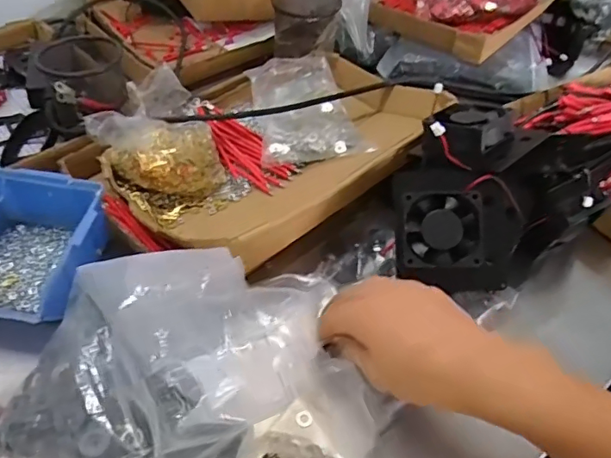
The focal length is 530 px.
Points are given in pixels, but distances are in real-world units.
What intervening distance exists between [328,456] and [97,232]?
0.278 metres

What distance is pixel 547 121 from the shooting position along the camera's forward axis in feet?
2.129

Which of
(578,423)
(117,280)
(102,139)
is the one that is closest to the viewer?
(578,423)

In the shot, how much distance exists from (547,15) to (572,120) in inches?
10.61

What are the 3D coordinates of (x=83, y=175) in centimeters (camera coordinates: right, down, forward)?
(-22.1, -5.4, 51.1)

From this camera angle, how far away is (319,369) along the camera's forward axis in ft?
1.300

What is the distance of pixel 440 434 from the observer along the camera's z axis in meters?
0.404

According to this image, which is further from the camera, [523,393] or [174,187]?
[174,187]

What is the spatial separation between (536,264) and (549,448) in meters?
0.222

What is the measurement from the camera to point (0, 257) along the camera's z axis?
1.526 ft

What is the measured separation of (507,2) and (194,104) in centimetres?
45.8

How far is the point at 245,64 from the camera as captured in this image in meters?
0.694

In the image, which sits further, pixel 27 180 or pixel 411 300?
pixel 27 180

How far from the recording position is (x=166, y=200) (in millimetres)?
516

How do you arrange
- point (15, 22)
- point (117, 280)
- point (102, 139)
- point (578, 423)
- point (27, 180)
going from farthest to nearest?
point (15, 22) → point (102, 139) → point (27, 180) → point (117, 280) → point (578, 423)

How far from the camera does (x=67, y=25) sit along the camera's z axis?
73.0 cm

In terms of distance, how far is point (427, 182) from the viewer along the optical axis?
454 mm

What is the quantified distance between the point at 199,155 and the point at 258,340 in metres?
0.232

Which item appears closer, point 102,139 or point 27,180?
point 27,180

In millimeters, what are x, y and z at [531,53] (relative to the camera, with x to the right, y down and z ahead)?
(310, -242, 744)

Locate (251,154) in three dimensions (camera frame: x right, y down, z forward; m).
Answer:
(-0.058, -0.079, 0.552)

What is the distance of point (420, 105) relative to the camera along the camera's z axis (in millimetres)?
600

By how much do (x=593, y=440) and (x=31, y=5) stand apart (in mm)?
819
